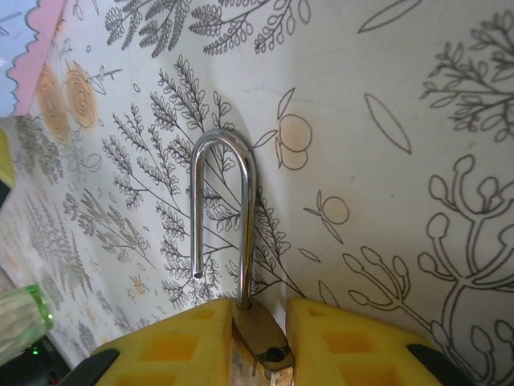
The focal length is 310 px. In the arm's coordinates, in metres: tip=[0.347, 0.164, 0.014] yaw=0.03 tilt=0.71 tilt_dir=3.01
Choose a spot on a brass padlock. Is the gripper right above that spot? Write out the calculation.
Brass padlock: at (259, 333)
Going straight down, the gripper lands at: (263, 312)
Error right in the picture ~ 0.003 m
Error up in the picture ~ -0.002 m
Picture right, in the arm's axes = (cos(yaw), sin(yaw)) = (cos(0.03), sin(0.03)) = (1.000, 0.030)
Picture up, in the arm's axes = (-sin(yaw), cos(yaw)) = (-0.030, 1.000)
Move = error right * picture right + error up * picture up = 0.003 * (1.000, 0.030) + (-0.002) * (-0.030, 1.000) = (0.003, -0.002) m
Target = tip + move = (0.347, 0.164) + (0.003, -0.002) = (0.350, 0.162) m
Length of the move = sqrt(0.003**2 + (-0.002)**2) = 0.004 m
Lined up (within 0.02 m)? 0.004 < 0.02, so yes
